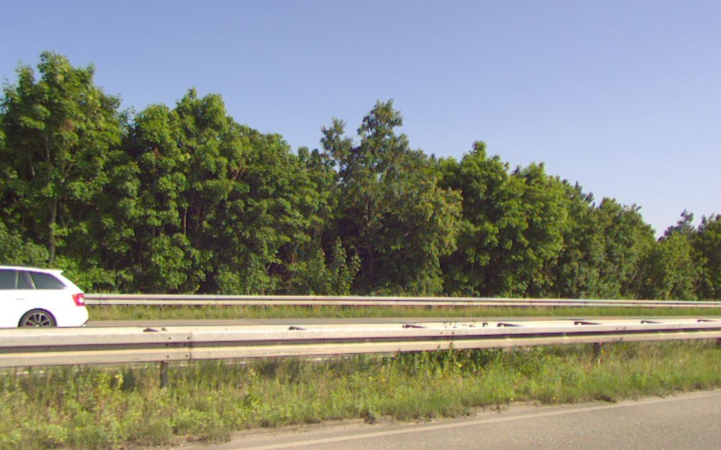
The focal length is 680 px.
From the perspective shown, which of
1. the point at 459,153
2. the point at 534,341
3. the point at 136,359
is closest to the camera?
the point at 136,359

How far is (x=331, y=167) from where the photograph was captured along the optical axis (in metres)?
33.0

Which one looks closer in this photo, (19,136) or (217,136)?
(19,136)

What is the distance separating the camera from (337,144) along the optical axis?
1330 inches

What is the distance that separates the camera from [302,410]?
7033 millimetres

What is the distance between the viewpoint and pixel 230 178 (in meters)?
27.2

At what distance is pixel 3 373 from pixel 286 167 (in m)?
22.3

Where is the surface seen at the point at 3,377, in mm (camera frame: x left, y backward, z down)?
(3684, -6572, 1502)

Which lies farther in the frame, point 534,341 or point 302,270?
point 302,270

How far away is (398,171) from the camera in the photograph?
34891 mm

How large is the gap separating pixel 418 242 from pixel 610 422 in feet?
82.7

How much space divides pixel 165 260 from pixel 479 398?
19506 millimetres

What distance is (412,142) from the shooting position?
3655 centimetres

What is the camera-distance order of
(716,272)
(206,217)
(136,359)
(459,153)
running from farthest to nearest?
1. (716,272)
2. (459,153)
3. (206,217)
4. (136,359)

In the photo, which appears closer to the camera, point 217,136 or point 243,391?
point 243,391

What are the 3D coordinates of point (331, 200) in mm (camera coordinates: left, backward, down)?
(1419, -32194, -1086)

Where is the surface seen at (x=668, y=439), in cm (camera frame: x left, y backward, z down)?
(-298, -692, 203)

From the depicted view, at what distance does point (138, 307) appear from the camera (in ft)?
44.5

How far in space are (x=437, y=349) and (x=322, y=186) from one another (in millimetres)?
21884

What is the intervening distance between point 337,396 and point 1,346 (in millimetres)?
3636

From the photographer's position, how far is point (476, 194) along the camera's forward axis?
3843 cm

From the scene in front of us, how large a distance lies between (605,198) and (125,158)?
96.9ft

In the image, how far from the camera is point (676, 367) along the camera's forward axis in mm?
11417
